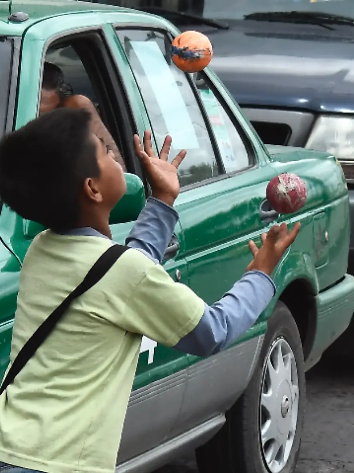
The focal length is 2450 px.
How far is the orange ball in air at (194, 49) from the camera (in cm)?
775.2
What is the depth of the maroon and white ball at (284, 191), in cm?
639.3
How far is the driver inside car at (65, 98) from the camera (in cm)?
725.8
